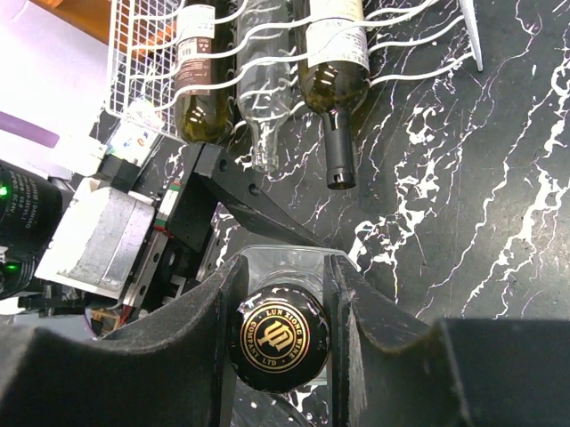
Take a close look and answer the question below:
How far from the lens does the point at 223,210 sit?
0.519 m

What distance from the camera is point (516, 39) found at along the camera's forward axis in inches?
13.86

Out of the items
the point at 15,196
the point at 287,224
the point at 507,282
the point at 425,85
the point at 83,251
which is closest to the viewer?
the point at 83,251

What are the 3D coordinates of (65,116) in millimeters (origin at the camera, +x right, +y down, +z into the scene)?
(-401, -177, 730)

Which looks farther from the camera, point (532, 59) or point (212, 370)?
point (532, 59)

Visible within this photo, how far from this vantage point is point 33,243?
0.740 feet

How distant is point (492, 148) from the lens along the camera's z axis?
0.348m

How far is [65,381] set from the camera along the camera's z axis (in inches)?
1.63

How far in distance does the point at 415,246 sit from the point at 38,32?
0.677m

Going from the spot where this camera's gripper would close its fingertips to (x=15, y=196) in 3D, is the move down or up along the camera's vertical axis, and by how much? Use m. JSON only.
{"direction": "up", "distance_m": 0.028}

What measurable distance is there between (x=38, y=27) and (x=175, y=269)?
0.613 m

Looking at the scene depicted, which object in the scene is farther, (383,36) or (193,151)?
(383,36)

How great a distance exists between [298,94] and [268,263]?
0.377 metres

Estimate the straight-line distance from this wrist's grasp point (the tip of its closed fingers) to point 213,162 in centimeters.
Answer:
10.8

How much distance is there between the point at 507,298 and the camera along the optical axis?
1.056 ft

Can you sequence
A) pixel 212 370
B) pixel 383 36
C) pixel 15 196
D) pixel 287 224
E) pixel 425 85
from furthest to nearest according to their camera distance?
1. pixel 383 36
2. pixel 425 85
3. pixel 287 224
4. pixel 15 196
5. pixel 212 370

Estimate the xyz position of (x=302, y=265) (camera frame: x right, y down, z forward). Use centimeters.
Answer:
(0.7, 1.9, 14.4)

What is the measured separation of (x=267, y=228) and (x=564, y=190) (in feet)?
0.827

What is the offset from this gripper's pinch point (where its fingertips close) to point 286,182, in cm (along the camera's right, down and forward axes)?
(0.1, -5.6, 32.1)

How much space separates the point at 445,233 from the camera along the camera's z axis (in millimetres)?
359

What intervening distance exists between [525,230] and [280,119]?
0.920 ft

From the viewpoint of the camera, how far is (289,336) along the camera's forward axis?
10.6 centimetres

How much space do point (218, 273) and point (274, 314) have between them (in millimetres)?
23

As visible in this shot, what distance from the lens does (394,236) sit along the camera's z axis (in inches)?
15.20

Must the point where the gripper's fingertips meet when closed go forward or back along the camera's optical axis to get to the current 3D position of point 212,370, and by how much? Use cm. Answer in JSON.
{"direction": "back", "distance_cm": 5.8}

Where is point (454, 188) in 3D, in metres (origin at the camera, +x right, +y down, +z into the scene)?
(0.163, -0.024, 0.361)

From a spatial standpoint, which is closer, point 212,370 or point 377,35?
point 212,370
